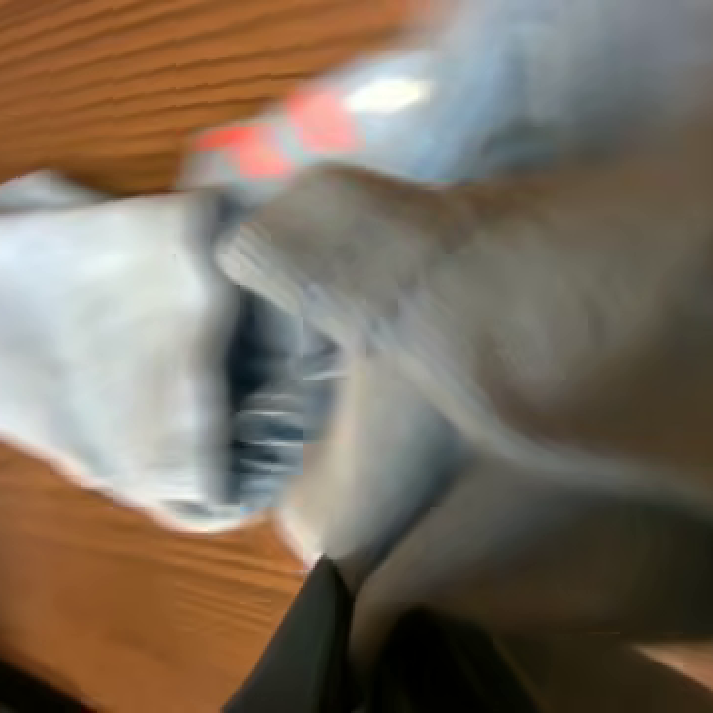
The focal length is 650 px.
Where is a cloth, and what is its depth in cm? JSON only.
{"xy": [74, 298], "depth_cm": 27.0}
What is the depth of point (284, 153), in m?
0.225
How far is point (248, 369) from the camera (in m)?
0.251
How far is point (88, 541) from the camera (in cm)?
38.5
